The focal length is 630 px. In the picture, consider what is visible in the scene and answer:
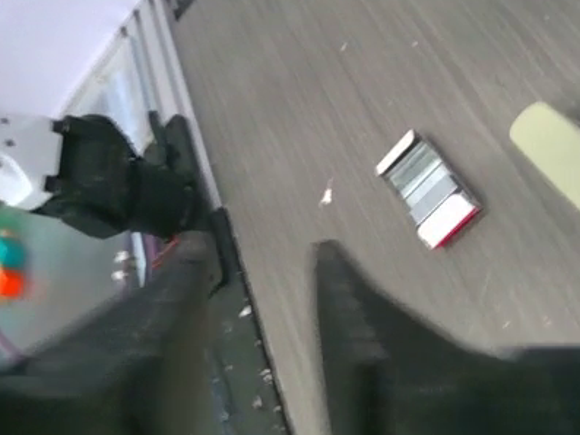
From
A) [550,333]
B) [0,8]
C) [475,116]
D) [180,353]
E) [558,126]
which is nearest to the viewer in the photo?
[180,353]

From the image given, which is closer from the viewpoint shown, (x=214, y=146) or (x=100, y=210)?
(x=100, y=210)

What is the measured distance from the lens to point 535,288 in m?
0.352

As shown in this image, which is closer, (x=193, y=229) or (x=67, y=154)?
(x=67, y=154)

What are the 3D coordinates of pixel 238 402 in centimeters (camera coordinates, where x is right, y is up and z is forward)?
(-4.0, -14.1, 49.5)

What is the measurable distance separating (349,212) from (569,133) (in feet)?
0.590

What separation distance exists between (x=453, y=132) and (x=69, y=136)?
29.2cm

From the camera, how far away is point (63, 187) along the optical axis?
1.568ft

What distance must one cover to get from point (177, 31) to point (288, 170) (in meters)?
0.279

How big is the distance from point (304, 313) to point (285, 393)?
0.193ft

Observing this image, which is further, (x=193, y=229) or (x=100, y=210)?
(x=193, y=229)

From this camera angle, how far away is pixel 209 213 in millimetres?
563

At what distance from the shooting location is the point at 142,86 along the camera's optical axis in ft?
2.329

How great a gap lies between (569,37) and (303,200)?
0.721 ft

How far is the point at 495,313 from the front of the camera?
1.196 feet

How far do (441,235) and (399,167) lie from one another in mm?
62

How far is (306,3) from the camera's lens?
543mm

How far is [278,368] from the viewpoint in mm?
475

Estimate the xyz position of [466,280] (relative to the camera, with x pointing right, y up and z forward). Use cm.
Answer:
(10.5, -3.7, 38.3)

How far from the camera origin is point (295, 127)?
51.7cm

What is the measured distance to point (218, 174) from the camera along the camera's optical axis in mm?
582

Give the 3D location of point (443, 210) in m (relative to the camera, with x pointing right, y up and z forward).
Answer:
(0.092, 0.005, 0.384)

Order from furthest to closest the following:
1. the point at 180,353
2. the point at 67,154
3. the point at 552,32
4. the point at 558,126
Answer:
the point at 67,154, the point at 552,32, the point at 558,126, the point at 180,353
